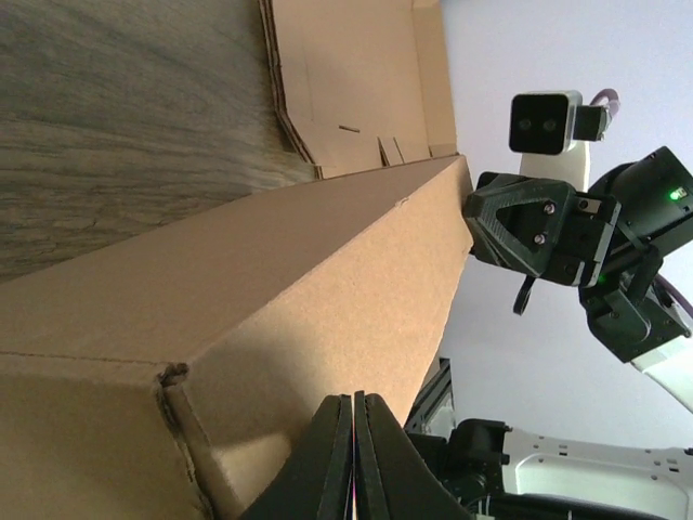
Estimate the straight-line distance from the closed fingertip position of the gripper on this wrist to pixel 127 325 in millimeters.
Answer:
58

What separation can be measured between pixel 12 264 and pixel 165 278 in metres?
0.13

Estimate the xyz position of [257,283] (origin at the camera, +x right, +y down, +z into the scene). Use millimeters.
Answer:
(-24, 5, 111)

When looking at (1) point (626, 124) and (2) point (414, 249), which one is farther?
(1) point (626, 124)

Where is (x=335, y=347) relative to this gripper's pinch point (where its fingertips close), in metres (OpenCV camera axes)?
(-0.005, -0.013, 0.018)

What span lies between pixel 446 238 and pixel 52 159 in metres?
0.22

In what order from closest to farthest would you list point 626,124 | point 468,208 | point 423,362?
1. point 423,362
2. point 468,208
3. point 626,124

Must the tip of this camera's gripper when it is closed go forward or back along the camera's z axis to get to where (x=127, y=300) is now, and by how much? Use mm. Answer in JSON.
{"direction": "forward", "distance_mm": 28}

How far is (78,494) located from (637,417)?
895mm

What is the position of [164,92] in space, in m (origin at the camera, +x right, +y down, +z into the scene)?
(-0.131, -0.120, 0.295)

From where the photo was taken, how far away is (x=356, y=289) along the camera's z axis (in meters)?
0.13

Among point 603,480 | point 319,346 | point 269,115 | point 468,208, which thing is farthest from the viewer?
point 603,480

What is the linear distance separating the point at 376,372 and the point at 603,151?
77.7 cm

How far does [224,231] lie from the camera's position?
20.9 cm

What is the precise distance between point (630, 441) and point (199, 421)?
914mm

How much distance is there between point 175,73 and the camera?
12.00 inches

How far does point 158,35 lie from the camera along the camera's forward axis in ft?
0.96

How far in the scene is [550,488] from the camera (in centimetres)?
48.3

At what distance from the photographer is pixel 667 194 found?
1.035ft

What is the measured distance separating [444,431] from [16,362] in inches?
32.35

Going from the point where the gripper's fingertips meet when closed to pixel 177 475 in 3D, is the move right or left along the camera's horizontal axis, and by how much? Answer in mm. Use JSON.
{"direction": "left", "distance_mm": 32}

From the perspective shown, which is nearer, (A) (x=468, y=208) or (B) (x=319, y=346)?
(B) (x=319, y=346)

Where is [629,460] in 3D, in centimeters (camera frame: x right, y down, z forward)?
(30.6, 21.6, 45.9)

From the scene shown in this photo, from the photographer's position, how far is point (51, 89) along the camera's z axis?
229 mm

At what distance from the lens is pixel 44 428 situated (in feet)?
0.30

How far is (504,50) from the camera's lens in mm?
789

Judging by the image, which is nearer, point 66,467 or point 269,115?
point 66,467
